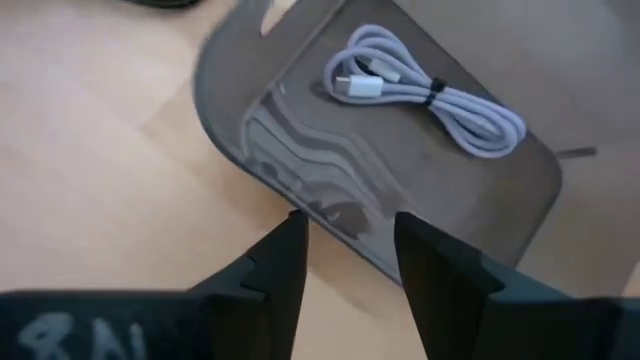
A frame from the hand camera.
**Question:** Is it a move to the right to line the TCP up with the grey tray @ (361, 163)? True or false?
**Answer:** True.

**Question:** How far away does the grey tray @ (361, 163) sit from the point where this was shot?
**Answer:** 6 inches.

